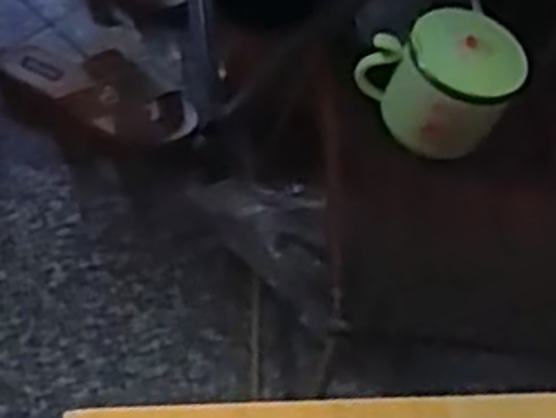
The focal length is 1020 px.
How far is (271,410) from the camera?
434 mm

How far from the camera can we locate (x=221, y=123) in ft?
3.878

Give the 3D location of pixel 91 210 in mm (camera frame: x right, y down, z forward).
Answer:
(-219, 2, 1190)

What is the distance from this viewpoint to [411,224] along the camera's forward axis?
80.3 cm

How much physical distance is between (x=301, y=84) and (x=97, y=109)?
31.0 centimetres

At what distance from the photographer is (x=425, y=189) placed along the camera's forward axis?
80.7 centimetres

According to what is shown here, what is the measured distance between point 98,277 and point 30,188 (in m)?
0.154

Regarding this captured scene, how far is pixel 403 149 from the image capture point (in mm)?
805

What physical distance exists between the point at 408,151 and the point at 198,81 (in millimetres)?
584

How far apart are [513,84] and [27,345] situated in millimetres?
584

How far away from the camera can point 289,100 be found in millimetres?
1053

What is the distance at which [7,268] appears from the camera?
1.121 metres

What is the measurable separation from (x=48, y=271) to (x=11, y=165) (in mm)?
162

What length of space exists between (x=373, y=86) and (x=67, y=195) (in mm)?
525

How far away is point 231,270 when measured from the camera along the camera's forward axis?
1131mm

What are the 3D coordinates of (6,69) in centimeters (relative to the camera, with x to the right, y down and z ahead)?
(-35.6, -18.3, 130.4)

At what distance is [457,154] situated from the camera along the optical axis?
79.0 centimetres

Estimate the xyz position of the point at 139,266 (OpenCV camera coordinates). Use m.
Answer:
(-0.155, 0.064, 1.133)
